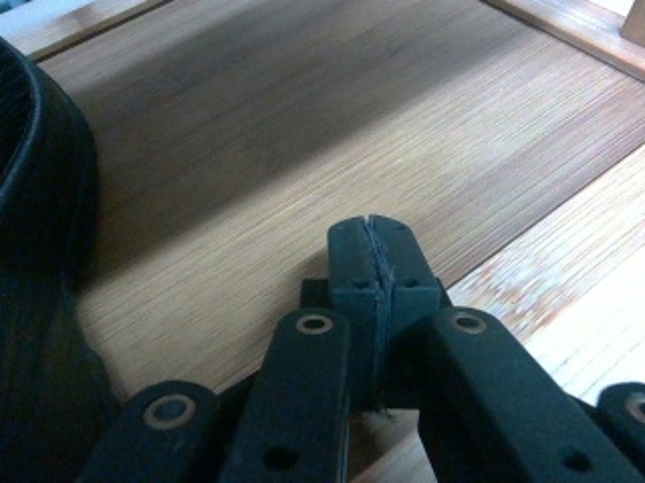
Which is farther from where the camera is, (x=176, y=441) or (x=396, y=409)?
(x=396, y=409)

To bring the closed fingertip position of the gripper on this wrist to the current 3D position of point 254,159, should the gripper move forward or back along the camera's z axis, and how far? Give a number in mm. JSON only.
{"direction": "forward", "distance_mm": 29}

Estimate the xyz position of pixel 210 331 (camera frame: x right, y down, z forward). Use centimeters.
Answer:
(-2.9, 2.3, 11.3)

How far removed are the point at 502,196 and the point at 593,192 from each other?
22 millimetres

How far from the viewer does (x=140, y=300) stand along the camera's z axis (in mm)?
120

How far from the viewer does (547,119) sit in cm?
13.4

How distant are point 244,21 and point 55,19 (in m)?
0.092

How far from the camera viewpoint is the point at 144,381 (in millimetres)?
108

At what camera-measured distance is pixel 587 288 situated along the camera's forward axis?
101 mm

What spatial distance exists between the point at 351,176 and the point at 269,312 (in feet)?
0.161

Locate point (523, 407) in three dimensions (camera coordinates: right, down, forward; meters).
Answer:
(0.024, 0.020, 0.053)

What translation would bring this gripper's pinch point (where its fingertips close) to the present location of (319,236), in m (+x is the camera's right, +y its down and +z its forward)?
(-0.011, -0.009, 0.010)

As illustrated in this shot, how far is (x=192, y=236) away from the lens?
0.426ft

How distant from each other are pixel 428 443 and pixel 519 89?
119mm

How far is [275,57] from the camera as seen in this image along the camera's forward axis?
17.0 centimetres

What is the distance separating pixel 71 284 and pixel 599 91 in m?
0.170

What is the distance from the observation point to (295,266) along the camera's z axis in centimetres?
11.9

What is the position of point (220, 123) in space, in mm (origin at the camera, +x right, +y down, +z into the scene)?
(-36, -42, 154)

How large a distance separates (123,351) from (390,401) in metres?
0.071

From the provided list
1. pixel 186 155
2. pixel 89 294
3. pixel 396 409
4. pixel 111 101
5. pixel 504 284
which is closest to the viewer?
pixel 396 409

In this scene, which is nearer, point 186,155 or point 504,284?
point 504,284

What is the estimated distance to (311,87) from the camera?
158 mm

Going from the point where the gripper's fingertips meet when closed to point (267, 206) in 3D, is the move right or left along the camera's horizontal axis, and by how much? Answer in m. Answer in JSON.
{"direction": "left", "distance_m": 0.027}

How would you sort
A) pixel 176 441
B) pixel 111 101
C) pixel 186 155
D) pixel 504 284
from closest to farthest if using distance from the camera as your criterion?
pixel 176 441 → pixel 504 284 → pixel 186 155 → pixel 111 101

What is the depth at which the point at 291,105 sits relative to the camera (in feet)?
0.507

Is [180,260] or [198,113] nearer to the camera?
[180,260]

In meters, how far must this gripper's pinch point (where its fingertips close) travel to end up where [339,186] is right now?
0.031
